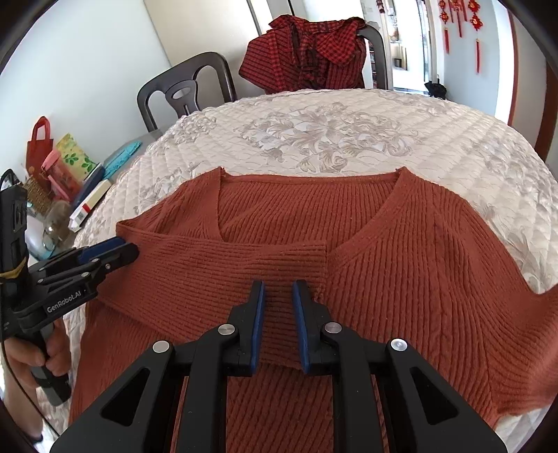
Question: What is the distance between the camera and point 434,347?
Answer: about 76 millimetres

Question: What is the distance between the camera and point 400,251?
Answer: about 116 millimetres

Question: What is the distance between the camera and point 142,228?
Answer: about 200 millimetres

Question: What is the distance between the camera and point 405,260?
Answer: about 111 millimetres

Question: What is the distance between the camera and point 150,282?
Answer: about 148 millimetres

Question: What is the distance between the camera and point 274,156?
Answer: about 234 millimetres

